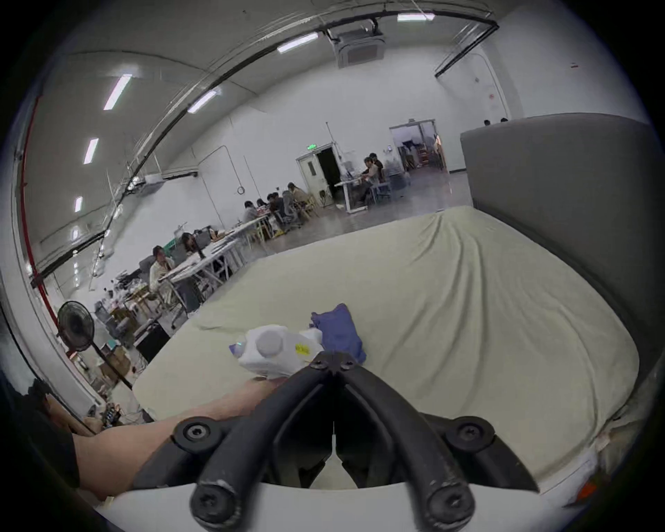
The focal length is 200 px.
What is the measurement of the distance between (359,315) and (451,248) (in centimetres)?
51.2

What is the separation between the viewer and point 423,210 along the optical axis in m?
3.091

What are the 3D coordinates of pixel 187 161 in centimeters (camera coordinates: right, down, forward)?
(-681.5, -492.8, 676.6)

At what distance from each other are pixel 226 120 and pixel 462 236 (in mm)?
9211

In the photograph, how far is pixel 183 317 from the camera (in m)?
2.289

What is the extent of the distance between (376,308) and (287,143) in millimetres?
7486

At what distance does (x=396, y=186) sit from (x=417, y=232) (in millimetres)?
5108

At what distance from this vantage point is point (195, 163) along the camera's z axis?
680.5cm

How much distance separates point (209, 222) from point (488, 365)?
10.290 m

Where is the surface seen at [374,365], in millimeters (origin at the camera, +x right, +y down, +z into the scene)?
(103, 241, 433)

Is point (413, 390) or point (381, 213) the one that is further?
point (381, 213)

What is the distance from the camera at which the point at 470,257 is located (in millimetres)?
647

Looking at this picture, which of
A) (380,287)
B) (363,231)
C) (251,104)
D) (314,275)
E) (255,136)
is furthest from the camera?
(255,136)

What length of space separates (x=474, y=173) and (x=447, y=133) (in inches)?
258.76

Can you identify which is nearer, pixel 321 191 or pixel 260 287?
pixel 260 287

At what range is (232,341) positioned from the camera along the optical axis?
71.2cm

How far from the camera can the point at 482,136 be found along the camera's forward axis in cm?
68.6

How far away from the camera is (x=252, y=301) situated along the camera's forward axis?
0.986 meters

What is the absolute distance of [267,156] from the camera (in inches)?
256.73

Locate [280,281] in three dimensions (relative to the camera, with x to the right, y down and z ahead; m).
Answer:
(-0.297, 0.089, 1.087)

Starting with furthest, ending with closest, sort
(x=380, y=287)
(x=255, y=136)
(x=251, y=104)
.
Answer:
(x=255, y=136) > (x=251, y=104) > (x=380, y=287)

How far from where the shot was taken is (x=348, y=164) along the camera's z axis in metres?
6.221

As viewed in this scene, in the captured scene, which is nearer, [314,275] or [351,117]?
[314,275]
